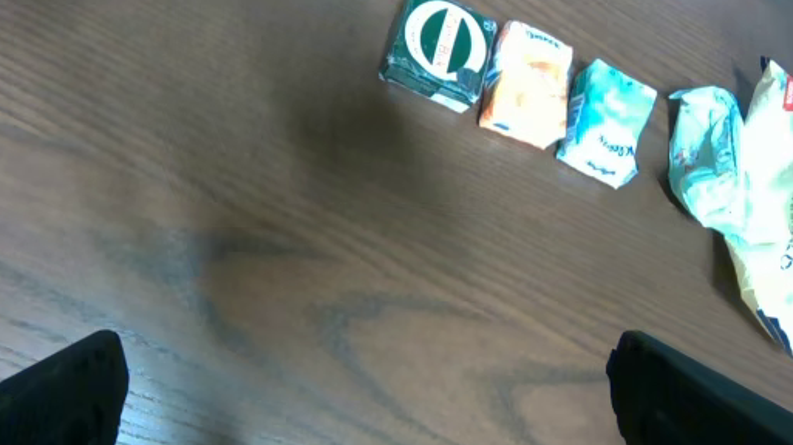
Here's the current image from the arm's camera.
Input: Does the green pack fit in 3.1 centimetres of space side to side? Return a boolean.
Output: false
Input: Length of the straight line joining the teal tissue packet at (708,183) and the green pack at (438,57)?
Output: 20.1 centimetres
